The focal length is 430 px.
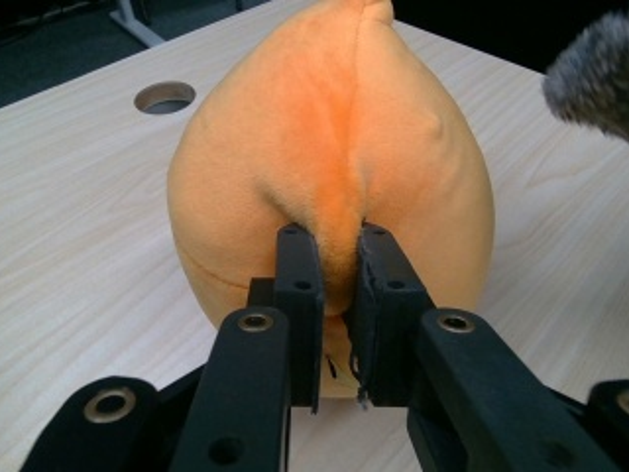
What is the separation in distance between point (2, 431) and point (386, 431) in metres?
0.163

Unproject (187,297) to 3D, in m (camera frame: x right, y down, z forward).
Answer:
(-0.067, 0.033, 0.222)

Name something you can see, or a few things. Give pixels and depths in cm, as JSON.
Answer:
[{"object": "single orange plush toy", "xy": [331, 148], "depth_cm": 10.0}]

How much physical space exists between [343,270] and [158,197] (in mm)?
206

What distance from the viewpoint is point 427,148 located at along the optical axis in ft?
0.352

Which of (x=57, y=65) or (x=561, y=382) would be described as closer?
(x=561, y=382)

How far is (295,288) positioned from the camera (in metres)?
0.078

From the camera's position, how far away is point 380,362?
79 millimetres

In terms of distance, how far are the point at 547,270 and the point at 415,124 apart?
6.87 inches

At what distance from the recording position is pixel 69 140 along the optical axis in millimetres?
307

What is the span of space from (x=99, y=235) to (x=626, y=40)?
0.848 feet

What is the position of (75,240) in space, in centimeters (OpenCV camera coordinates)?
(-14.2, 0.3, 24.5)

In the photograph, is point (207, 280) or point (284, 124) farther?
point (207, 280)

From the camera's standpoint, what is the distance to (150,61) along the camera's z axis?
0.383 m

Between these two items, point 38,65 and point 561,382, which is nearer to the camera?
point 561,382

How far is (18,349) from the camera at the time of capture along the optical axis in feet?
0.652

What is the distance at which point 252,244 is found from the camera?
10.8 centimetres

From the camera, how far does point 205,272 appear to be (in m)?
0.120
